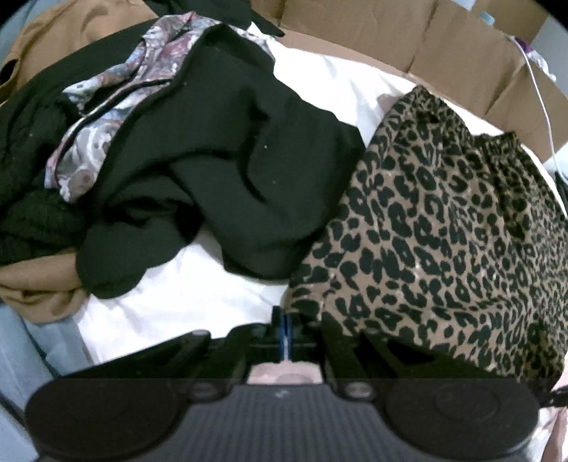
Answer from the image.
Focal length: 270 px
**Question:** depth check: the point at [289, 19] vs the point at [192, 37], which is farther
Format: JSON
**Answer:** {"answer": "point at [289, 19]"}

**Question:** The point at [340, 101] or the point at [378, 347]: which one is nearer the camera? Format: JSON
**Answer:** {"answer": "point at [378, 347]"}

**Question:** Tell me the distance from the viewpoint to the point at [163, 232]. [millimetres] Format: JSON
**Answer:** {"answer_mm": 172}

